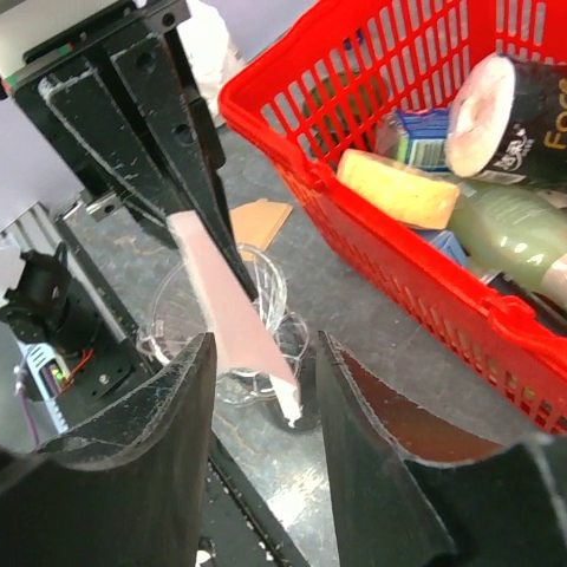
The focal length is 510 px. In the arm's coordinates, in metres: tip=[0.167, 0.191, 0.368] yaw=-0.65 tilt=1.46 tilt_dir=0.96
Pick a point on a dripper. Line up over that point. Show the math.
Dripper: pixel (279, 285)
Going straight down, the gripper lands at: (409, 517)
Gap right in the picture ≈ -0.046 m
Gap up in the picture ≈ 0.125 m
Picture right, in the arm's axes = (cos(yaw), sin(yaw)) = (cos(-0.65), sin(-0.65)) = (0.796, -0.605)
Picture up, in the arm's axes = (-sin(yaw), cos(yaw)) = (0.605, 0.796)
Move = gap right × picture right + gap up × picture up = -0.046 × (0.796, -0.605) + 0.125 × (0.605, 0.796) = (0.039, 0.127) m
Goal = tip + move = (0.167, 0.191) + (0.039, 0.127) = (0.206, 0.318) m
Length of the move = √(0.039² + 0.127²) = 0.133 m
Already lined up (within 0.02 m)? 0.133 ≥ 0.02, so no
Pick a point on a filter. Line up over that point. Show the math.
Filter: pixel (228, 310)
Going straight down, the gripper lands at: (409, 517)
Gap right in the picture ≈ -0.033 m
Gap up in the picture ≈ 0.044 m
Picture right, in the arm's axes = (cos(yaw), sin(yaw)) = (cos(-0.65), sin(-0.65)) = (0.796, -0.605)
Picture up, in the arm's axes = (-sin(yaw), cos(yaw)) = (0.605, 0.796)
Move = gap right × picture right + gap up × picture up = -0.033 × (0.796, -0.605) + 0.044 × (0.605, 0.796) = (0.000, 0.055) m
Goal = tip + move = (0.167, 0.191) + (0.000, 0.055) = (0.167, 0.246) m
Length of the move = √(0.000² + 0.055²) = 0.055 m
Already lined up (within 0.02 m)? 0.055 ≥ 0.02, so no
